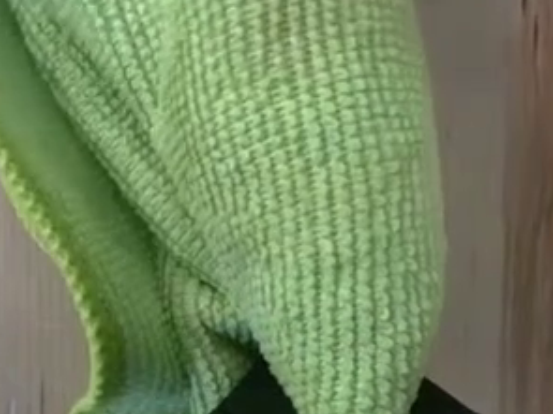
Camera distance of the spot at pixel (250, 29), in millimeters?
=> Maybe 94 millimeters.
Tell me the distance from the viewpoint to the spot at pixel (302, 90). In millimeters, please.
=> Roughly 92 millimeters.
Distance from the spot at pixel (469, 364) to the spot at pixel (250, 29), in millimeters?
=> Estimated: 67 millimeters.
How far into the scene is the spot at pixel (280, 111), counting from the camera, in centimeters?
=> About 9.2 centimeters.
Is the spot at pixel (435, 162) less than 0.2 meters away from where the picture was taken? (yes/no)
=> Yes
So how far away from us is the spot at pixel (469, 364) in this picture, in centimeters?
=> The camera is 10.5 centimeters from the spot at pixel (469, 364).
